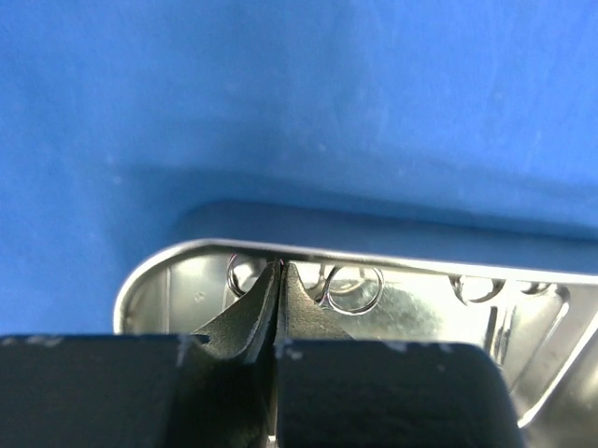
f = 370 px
[request] What's the camera depth reading for pixel column 591, row 160, in centimetres? Format: JSON
[reply] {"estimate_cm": 14.7}
[request] What's the camera depth reading for pixel column 290, row 225, in centimetres? Format: JSON
[reply] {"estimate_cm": 12.5}
[request] What's the camera depth reading for pixel column 470, row 251, in centimetres? Format: JSON
[reply] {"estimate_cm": 13.1}
[request] What's the camera depth reading for pixel column 576, row 139, in centimetres? Format: JSON
[reply] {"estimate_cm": 14.2}
[request] What's the camera depth reading for pixel column 421, row 268, in centimetres? Format: JSON
[reply] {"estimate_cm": 11.8}
[request] What's the camera depth reading for pixel column 453, row 203, in centimetres? Format: JSON
[reply] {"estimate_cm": 14.8}
[request] What is the distance between pixel column 470, row 251 and pixel column 421, row 268, measured point to point, in centimetres? Format: JSON
[reply] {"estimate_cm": 2.6}
[request] Tell me the distance between the camera and pixel column 568, row 346. Use centimetres. Format: JSON
[reply] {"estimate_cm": 19.8}
